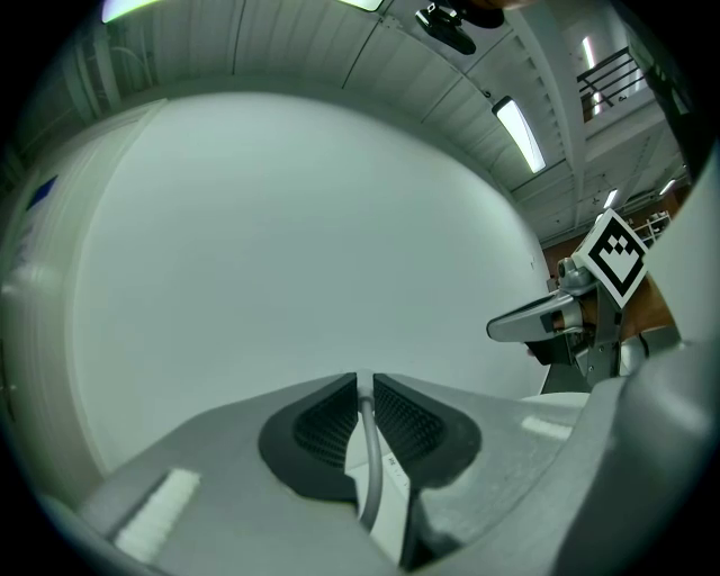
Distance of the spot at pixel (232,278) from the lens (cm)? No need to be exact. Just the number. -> 28
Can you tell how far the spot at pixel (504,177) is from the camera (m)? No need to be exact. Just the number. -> 1.65
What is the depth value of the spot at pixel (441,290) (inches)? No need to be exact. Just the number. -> 21
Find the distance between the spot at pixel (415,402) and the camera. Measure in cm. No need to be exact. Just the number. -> 6
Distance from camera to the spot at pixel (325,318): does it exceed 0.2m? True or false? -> true
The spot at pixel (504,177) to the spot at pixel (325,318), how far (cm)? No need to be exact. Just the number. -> 287
